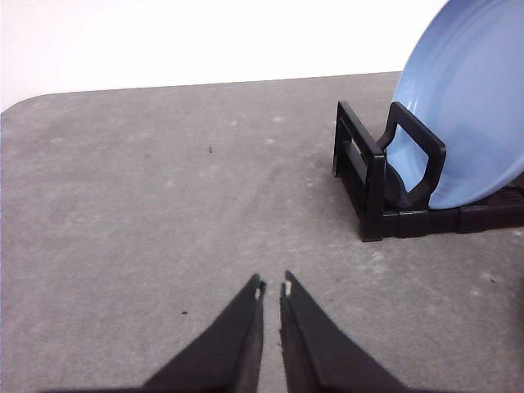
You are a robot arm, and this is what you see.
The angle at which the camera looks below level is 33°.
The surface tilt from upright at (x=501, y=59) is 16°.
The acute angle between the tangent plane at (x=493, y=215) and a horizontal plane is 83°.
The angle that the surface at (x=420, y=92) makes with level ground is 61°.
